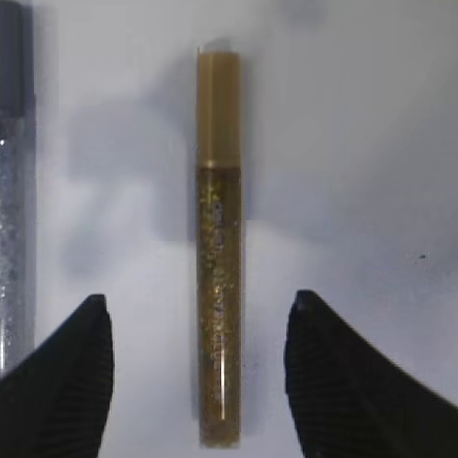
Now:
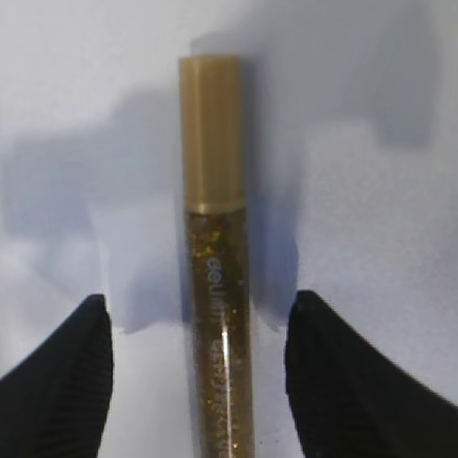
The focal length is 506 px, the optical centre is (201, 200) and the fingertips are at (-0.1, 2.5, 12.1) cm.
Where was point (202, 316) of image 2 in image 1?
[206, 249]
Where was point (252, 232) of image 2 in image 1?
[245, 186]
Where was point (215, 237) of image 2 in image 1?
[218, 186]
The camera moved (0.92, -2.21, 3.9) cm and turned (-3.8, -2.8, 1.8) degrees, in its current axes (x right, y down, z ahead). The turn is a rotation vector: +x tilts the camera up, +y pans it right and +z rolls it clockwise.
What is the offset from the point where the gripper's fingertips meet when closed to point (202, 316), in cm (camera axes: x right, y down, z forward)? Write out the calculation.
Match in image 1: (206, 249)
Lens distortion: small
Without the rotation = (206, 249) rotated by (3.8, 2.8, -1.8) degrees = (232, 215)
Disparity in y = 215 - 316 = -101 px
Pixels from centre = 215 - 200 = 15 px
Depth = (focal length * move down - pixels from centre * move ahead) / disparity = (506 * (-2.21) - 15 * 3.9) / (-101) = (-1118.26 - 58.5) / (-101) = -1176.76 / (-101) = 11.7 cm
Right of the camera = (x - centre x) * depth / focal length = (202 - 201) * 11.7 / 506 = 0.0 cm
Down from the camera = (y - centre y) * depth / focal length = (316 - 200) * 11.7 / 506 = 2.7 cm
Offset = (right, down, depth) - fingertips = (0.0, 2.7, 11.7) - (-0.1, 2.5, 12.1) = (0.1, 0.2, -0.4) cm
Between the fingers? yes
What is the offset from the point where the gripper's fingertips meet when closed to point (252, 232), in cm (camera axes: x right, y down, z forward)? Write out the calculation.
Match in image 1: (245, 186)
Lens distortion: small
Without the rotation = (245, 186) rotated by (3.8, 2.8, -1.8) degrees = (269, 150)
Disparity in y = 150 - 232 = -82 px
Pixels from centre = 150 - 200 = -50 px
Depth = (focal length * move down - pixels from centre * move ahead) / disparity = (506 * (-2.21) - (-50) * 3.9) / (-82) = (-1118.26 - (-195)) / (-82) = -923.26 / (-82) = 11.3 cm
Right of the camera = (x - centre x) * depth / focal length = (252 - 201) * 11.3 / 506 = 1.1 cm
Down from the camera = (y - centre y) * depth / focal length = (232 - 200) * 11.3 / 506 = 0.7 cm
Offset = (right, down, depth) - fingertips = (1.1, 0.7, 11.3) - (-0.1, 2.5, 12.1) = (1.2, -1.8, -0.8) cm
Between the fingers? no
